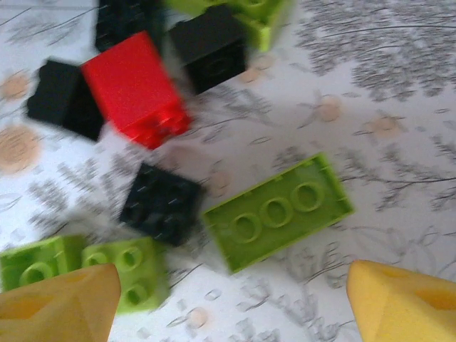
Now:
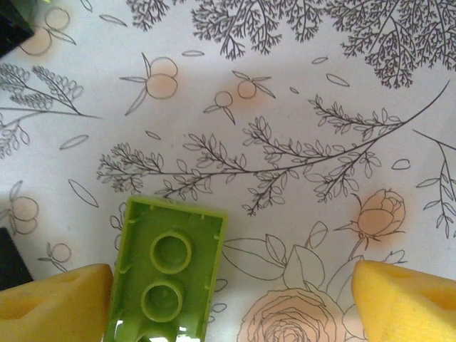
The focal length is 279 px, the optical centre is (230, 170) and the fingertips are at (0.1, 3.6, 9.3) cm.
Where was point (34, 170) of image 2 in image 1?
[231, 154]
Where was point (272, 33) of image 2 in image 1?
[408, 88]
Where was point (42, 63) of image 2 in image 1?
[248, 88]
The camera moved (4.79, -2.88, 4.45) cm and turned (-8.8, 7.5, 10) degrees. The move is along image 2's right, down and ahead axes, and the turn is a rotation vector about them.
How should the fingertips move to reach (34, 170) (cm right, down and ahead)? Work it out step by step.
Match in image 1: (231, 154)
Lens distortion: small
Without the rotation = (231, 154) rotated by (8.8, -7.5, -10) degrees = (187, 113)
Shift in x = 187 - 34 = 153 px
Pixels from centre = 187 - 230 = -43 px
Depth = (focal length * move right - pixels from centre * move ahead) / shift = (279 * 4.79 - (-43) * 4.45) / 153 = (1336.41 - (-191.35)) / 153 = 1527.76 / 153 = 10.0 cm
Right of the camera = (x - centre x) * depth / focal length = (34 - 230) * 10.0 / 279 = -7.0 cm
Down from the camera = (y - centre y) * depth / focal length = (170 - 170) * 10.0 / 279 = 0.0 cm
Offset = (right, down, depth) - fingertips = (-7.0, 0.0, 10.0) - (0.1, 3.6, 9.3) = (-7.1, -3.6, 0.7) cm
Between the fingers? no
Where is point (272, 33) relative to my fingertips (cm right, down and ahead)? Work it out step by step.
Match in image 1: (408, 88)
Lens distortion: small
Without the rotation = (408, 88) rotated by (8.8, -7.5, -10) degrees = (350, 19)
Shift in x = 350 - 272 = 78 px
Pixels from centre = 350 - 230 = 120 px
Depth = (focal length * move right - pixels from centre * move ahead) / shift = (279 * 4.79 - 120 * 4.45) / 78 = (1336.41 - 534) / 78 = 802.41 / 78 = 10.3 cm
Right of the camera = (x - centre x) * depth / focal length = (272 - 230) * 10.3 / 279 = 1.6 cm
Down from the camera = (y - centre y) * depth / focal length = (33 - 170) * 10.3 / 279 = -5.1 cm
Offset = (right, down, depth) - fingertips = (1.6, -5.1, 10.3) - (0.1, 3.6, 9.3) = (1.5, -8.7, 1.0) cm
Between the fingers? no
